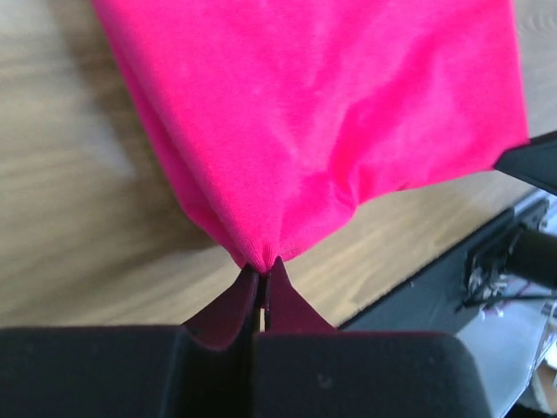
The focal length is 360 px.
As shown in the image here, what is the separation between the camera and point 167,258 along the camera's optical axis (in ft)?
0.535

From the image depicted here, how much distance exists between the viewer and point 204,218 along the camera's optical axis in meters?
0.149

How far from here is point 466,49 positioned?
214 millimetres

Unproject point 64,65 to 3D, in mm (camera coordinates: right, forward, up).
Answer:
(-70, 119, 47)

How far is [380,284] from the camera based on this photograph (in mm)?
286

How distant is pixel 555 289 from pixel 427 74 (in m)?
0.319

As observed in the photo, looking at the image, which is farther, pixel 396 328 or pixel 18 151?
pixel 396 328

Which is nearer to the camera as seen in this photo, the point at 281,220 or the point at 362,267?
the point at 281,220

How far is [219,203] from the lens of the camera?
142 millimetres

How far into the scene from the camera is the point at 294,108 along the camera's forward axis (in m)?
0.172

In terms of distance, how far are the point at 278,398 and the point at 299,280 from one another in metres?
0.198

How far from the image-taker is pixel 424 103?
0.678ft

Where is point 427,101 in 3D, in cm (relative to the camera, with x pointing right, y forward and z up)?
(8.6, 20.7, 6.2)

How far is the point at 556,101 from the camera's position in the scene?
1.321 ft

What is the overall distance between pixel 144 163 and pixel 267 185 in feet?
0.169

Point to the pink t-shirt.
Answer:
(315, 113)

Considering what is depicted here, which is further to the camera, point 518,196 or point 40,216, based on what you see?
point 518,196

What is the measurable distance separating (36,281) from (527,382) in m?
1.042
